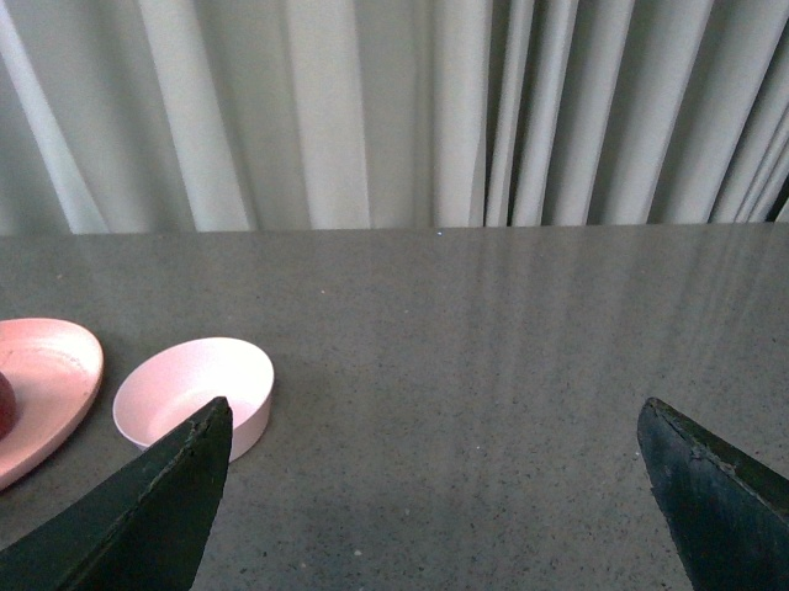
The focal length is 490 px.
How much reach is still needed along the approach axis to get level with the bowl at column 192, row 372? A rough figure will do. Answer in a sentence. Along where the gripper points, the separation between its tips and the bowl at column 192, row 372 is 11 inches.
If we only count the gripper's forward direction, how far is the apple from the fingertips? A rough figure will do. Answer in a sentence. For the fingertips to be even with the apple, the arm must advance 9 inches.
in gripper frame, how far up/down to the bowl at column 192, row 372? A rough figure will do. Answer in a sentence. The gripper's vertical error to the bowl at column 192, row 372, expressed in its own frame, is 8 inches down.
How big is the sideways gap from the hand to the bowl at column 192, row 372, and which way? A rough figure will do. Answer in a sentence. The side offset from the fingertips to the bowl at column 192, row 372 works out to 7 inches left.
